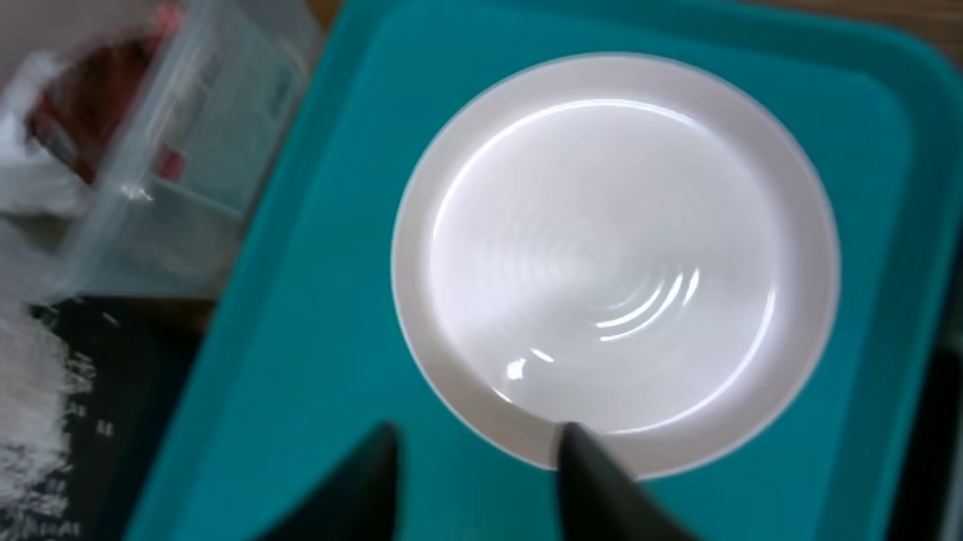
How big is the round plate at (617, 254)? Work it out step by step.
Real size ≈ 19.2 cm
Edges: (395, 239), (836, 288)
Size in pixels = sqrt((836 - 395)^2 + (288 - 239)^2) = 444 px
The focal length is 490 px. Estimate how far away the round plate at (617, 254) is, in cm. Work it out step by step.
Depth = focal length * real size / size in pixels = 490 * 19.2 / 444 = 21.2 cm
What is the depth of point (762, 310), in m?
0.21
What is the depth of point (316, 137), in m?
0.27
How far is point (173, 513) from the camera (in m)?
0.25
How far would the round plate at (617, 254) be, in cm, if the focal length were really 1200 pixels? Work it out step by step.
Depth = focal length * real size / size in pixels = 1200 * 19.2 / 444 = 51.9 cm
